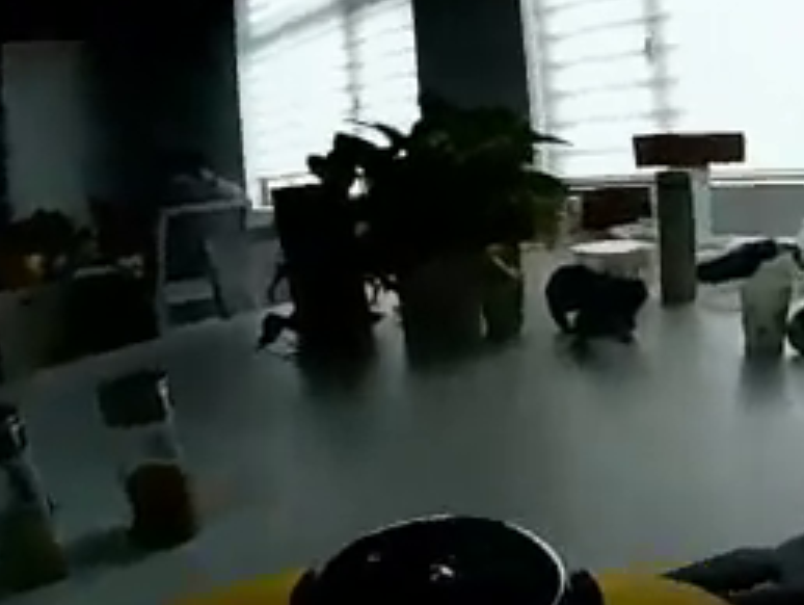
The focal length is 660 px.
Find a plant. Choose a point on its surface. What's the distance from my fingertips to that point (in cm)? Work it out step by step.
Where the fingertips would meet: pixel (438, 538), depth ~ 12.4 cm
Plant: pixel (447, 185), depth ~ 89.3 cm
Forward = object depth - fingertip depth = 89.3 - 12.4 = 76.9 cm
Right of the fingertips ~ -0.3 cm
Down from the fingertips ~ -18.8 cm
Total distance = sqrt(forward**2 + right**2 + down**2) = sqrt(76.9**2 + (-0.3)**2 + (-18.8)**2) = 79.2 cm
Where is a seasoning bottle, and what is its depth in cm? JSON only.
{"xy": [135, 403], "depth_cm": 40.3}
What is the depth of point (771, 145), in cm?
205.4
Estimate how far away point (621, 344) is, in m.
0.845
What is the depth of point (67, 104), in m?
4.324
